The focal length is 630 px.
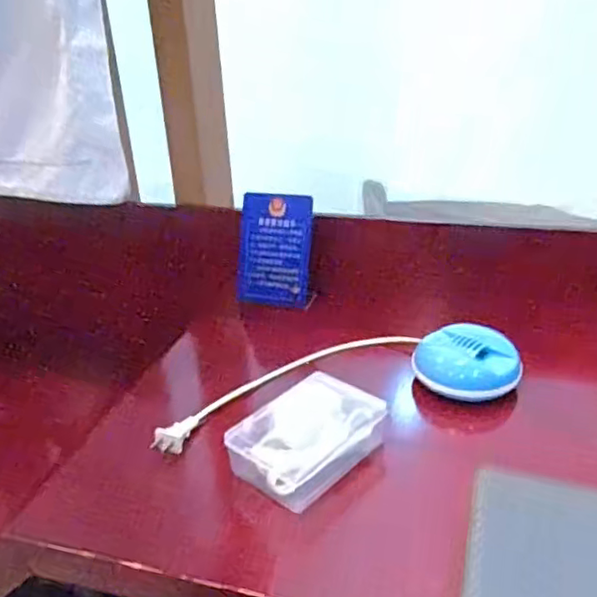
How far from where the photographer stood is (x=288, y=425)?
599mm

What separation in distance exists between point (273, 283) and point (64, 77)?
1.181 ft

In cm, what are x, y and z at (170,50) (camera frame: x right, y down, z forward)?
(-17.0, -32.9, 83.1)

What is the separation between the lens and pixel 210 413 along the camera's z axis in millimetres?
651

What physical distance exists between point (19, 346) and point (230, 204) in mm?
521

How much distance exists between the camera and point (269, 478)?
0.544 meters

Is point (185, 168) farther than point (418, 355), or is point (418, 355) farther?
point (185, 168)

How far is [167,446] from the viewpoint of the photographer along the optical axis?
594mm

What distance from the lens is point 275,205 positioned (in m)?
0.848

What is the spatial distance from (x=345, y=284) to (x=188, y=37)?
1.289 ft

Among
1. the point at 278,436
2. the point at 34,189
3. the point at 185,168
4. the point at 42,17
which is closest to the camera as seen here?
the point at 278,436

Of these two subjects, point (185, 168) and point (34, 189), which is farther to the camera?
point (185, 168)

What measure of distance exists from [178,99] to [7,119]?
8.88 inches

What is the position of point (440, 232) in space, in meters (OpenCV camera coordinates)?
(0.200, -0.093, 0.882)

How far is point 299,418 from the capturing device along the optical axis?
0.604 meters

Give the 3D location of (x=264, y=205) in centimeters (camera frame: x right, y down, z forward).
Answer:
(-4.6, -12.5, 84.6)

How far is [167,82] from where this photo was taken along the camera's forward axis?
85.2cm

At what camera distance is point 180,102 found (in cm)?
87.4

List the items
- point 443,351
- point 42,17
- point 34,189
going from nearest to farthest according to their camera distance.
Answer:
point 443,351
point 42,17
point 34,189

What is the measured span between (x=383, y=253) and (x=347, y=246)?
0.054 metres

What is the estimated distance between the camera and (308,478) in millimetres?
539

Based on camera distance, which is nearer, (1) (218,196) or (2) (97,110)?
(2) (97,110)

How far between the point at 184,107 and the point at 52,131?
19.3 cm
